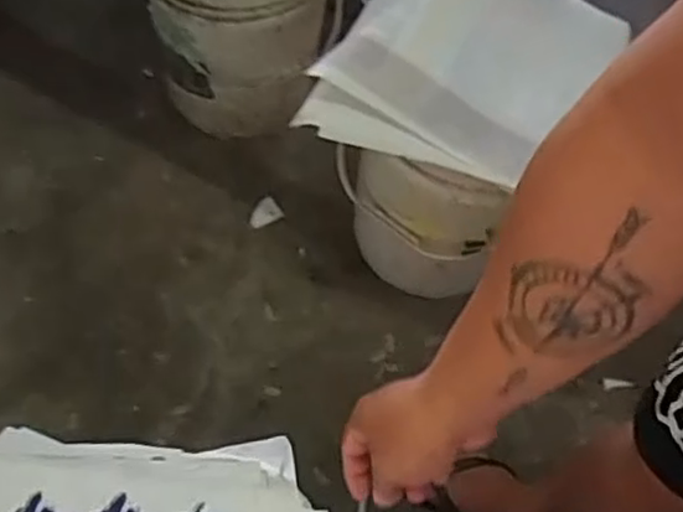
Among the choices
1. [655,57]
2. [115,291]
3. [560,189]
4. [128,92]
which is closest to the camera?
[655,57]

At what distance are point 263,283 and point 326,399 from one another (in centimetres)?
21.7

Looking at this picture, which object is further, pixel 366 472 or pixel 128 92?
pixel 128 92

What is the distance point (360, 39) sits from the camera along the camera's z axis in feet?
3.106

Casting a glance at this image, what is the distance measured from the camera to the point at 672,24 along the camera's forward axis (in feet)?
1.033

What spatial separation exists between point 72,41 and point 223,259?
0.550 m

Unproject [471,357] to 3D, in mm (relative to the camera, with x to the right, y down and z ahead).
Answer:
(72, 56, 458)

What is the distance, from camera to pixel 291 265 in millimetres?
1300

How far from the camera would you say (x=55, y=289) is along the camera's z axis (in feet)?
3.973

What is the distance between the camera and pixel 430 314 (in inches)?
50.71

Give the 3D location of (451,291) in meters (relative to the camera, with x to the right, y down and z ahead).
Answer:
(0.173, 0.054, 1.280)

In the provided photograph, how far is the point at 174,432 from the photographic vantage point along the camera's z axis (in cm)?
114.8

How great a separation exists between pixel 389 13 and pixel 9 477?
669mm

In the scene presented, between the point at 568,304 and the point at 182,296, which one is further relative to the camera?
the point at 182,296

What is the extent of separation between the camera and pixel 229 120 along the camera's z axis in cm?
135.9

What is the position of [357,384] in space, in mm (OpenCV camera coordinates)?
(23, 192, 1232)

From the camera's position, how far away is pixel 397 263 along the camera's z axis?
1264mm

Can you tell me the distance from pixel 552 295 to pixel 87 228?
0.988 metres

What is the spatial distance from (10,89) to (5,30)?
12.3 centimetres

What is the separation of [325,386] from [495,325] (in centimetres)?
80.3

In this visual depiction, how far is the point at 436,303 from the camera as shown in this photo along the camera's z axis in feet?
4.255

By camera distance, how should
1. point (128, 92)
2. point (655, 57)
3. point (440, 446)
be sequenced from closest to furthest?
1. point (655, 57)
2. point (440, 446)
3. point (128, 92)

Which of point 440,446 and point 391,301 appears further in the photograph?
point 391,301
